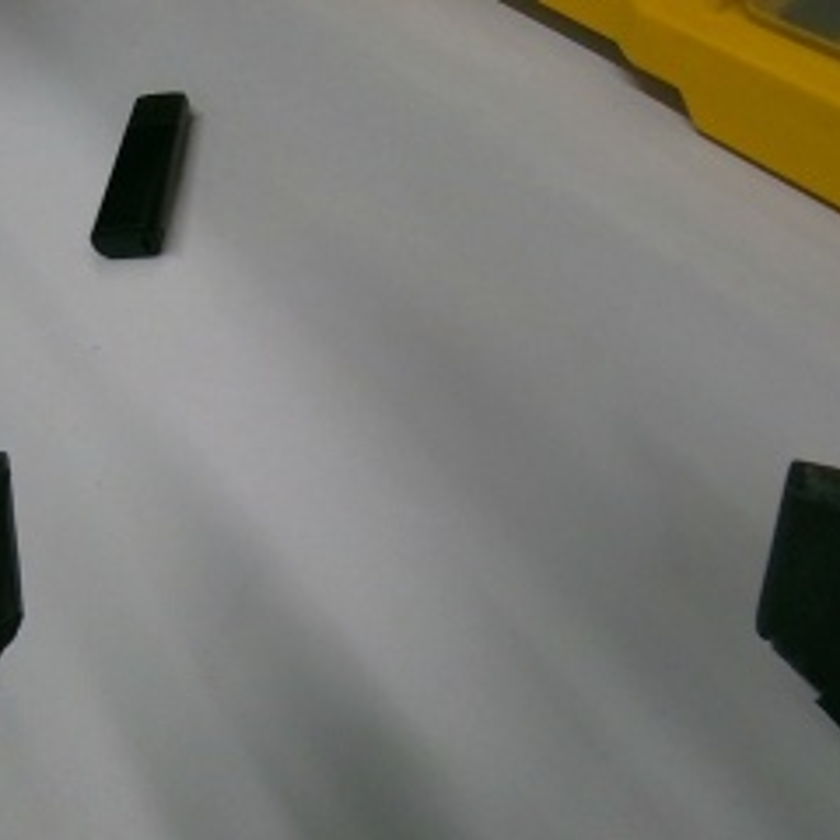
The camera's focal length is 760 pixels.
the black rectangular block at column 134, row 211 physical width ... 0.7 inches
